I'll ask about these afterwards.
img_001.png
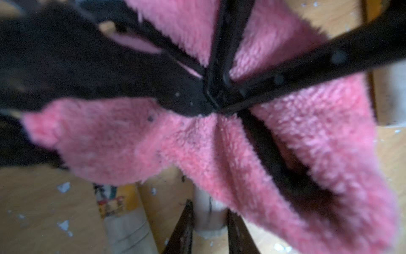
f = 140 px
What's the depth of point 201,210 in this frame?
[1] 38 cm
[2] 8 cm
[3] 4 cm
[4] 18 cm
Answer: 2
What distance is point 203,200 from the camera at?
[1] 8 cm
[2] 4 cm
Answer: 1
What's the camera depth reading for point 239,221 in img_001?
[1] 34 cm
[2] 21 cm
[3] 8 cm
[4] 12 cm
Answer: 3
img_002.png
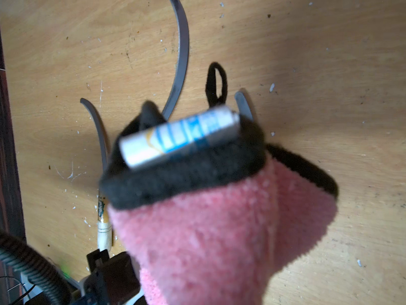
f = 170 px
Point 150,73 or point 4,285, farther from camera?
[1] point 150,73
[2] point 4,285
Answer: 2
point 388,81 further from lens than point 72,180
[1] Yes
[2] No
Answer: 2
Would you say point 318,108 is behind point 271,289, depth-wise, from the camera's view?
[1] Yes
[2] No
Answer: 2
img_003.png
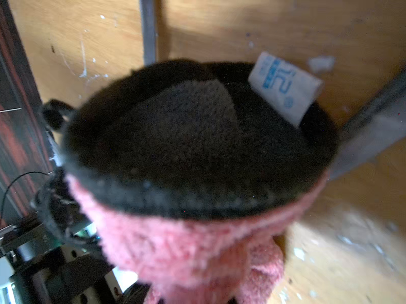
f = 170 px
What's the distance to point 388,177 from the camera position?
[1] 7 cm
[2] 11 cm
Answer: 1
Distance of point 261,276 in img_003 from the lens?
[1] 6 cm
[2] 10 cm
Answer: 2
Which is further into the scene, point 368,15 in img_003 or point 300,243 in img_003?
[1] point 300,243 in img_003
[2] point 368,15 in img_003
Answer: 1
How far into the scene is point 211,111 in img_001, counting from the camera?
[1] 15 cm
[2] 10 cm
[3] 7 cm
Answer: 3
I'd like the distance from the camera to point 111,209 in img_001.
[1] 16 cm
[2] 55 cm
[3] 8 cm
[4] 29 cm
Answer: 3
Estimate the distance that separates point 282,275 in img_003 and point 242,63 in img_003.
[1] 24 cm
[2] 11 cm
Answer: 2
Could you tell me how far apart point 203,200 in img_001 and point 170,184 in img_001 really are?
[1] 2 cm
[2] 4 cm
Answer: 2
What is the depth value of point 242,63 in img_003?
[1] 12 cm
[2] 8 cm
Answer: 2
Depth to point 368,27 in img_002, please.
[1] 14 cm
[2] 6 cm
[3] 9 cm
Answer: 1
